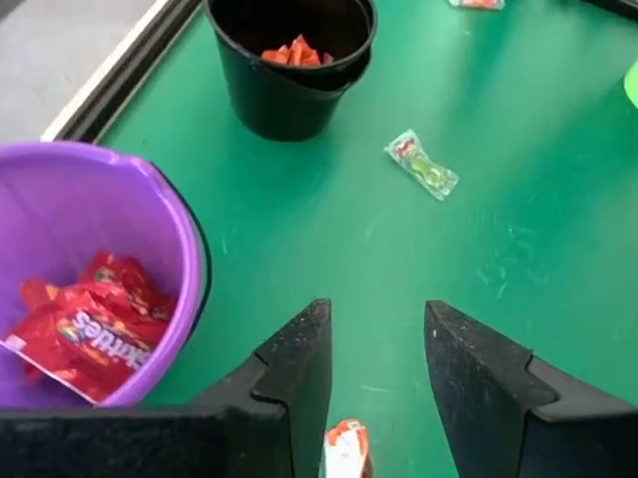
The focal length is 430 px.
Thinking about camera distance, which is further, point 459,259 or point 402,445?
point 459,259

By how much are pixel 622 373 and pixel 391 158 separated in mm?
304

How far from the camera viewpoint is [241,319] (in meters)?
0.36

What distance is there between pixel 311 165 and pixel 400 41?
225mm

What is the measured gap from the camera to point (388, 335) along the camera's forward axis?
37.2cm

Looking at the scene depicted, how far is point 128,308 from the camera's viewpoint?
0.29 m

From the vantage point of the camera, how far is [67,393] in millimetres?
301

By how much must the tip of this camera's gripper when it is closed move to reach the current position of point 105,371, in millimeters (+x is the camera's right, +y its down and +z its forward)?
(-156, 67, 179)

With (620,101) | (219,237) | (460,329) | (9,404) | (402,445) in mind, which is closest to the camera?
(460,329)

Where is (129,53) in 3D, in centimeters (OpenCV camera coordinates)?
(-19.1, -18.8, 44.6)

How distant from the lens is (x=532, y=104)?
519 millimetres

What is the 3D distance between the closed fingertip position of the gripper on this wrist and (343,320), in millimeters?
269

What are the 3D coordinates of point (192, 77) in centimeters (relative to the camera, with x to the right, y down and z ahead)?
(-13.3, -17.0, 46.3)

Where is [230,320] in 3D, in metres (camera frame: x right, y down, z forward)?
(-0.073, 0.068, 0.360)

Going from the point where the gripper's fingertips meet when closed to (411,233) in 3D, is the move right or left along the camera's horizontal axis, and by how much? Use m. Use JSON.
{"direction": "right", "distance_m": 0.075}

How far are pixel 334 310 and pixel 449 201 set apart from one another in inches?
6.75

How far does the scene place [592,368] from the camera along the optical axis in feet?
1.26

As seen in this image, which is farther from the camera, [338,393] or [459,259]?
[459,259]

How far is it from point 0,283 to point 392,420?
0.977 feet

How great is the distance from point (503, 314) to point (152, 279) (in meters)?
0.31

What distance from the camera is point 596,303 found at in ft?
1.35

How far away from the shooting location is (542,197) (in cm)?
46.0

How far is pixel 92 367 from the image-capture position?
0.28 m

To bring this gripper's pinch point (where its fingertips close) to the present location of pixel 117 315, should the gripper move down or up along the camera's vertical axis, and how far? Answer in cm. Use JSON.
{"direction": "down", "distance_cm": 3.0}

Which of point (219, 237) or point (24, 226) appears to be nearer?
point (24, 226)

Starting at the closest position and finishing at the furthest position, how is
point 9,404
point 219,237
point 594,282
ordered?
point 9,404 < point 219,237 < point 594,282

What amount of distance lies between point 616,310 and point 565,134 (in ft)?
0.71
